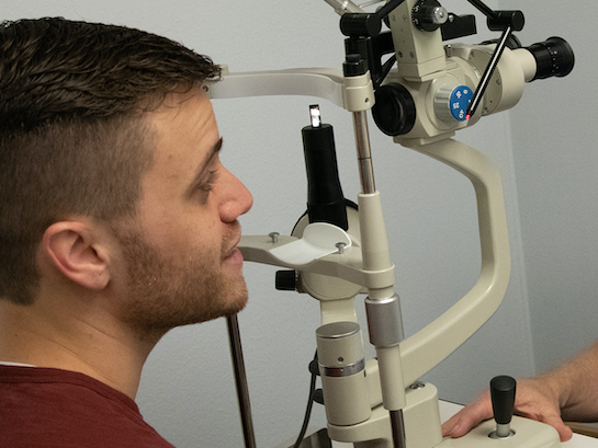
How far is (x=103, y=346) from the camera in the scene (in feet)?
3.66

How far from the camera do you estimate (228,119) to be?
80.3 inches

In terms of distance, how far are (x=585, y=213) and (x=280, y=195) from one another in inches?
31.7

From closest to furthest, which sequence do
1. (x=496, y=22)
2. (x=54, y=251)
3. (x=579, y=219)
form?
(x=54, y=251) → (x=496, y=22) → (x=579, y=219)

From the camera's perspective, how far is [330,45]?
221 cm

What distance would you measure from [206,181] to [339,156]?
1.14 metres

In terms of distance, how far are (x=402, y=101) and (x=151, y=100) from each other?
0.93ft

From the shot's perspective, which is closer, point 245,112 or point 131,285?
point 131,285

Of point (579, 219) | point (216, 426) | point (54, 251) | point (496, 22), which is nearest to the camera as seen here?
point (54, 251)

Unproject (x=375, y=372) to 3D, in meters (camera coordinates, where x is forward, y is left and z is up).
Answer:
(1.30, -0.09, -0.18)

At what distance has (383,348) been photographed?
3.69 ft

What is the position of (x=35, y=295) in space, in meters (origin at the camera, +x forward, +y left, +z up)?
(1.09, 0.25, -0.07)

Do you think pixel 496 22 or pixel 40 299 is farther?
pixel 496 22

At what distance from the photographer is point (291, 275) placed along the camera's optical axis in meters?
1.35

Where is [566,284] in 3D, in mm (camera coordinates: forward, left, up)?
(2623, -651, -146)

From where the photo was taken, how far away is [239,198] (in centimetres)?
118

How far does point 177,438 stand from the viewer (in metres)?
1.99

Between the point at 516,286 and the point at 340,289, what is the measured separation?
1469mm

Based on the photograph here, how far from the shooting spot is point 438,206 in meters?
2.47

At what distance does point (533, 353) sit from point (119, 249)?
1.87 meters

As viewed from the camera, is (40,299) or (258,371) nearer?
(40,299)

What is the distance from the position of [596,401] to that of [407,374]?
64 centimetres

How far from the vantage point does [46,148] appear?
1.06 m
